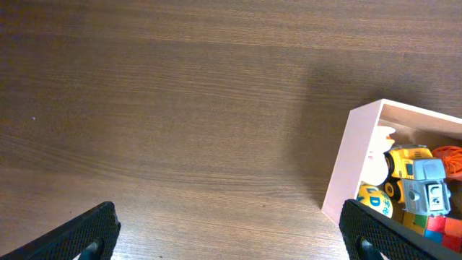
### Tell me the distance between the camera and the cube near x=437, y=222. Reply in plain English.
It's roughly 34.1 cm from the lens.

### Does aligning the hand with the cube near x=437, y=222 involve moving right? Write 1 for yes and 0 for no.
1

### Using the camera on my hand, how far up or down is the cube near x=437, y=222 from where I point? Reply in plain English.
Jog 19.9 cm down.

